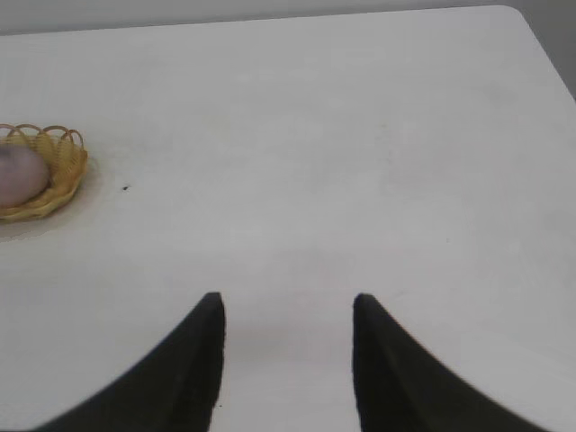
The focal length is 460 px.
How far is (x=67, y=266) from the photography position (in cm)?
39.0

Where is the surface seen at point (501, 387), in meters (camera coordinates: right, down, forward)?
(0.139, 0.120, 0.307)

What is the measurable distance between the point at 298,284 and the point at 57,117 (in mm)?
346

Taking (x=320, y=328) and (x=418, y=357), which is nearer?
(x=418, y=357)

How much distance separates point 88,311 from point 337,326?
0.193 metres

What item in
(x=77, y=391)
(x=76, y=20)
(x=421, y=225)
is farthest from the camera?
(x=76, y=20)

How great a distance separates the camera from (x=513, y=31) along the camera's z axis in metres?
0.577

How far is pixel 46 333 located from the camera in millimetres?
353

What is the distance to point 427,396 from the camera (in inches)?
2.98

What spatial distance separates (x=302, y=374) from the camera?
1.050 ft

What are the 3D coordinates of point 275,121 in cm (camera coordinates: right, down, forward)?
(-1.6, -9.1, 49.1)

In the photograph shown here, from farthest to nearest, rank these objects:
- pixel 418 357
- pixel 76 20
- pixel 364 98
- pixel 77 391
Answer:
pixel 76 20 → pixel 364 98 → pixel 77 391 → pixel 418 357

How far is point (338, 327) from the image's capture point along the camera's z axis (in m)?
0.341

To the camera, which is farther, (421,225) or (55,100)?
(55,100)

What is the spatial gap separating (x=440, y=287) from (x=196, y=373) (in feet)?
0.985

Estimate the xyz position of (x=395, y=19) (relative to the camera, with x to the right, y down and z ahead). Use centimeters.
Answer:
(13.8, -24.6, 61.2)

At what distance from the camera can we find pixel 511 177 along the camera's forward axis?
0.424 metres

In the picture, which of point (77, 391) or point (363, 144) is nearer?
point (77, 391)

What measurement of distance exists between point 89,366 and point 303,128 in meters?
0.292

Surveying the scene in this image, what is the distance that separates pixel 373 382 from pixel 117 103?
50.3 centimetres

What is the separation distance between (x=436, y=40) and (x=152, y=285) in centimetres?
44.3

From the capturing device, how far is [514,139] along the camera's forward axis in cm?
45.6

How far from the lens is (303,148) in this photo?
0.462 m
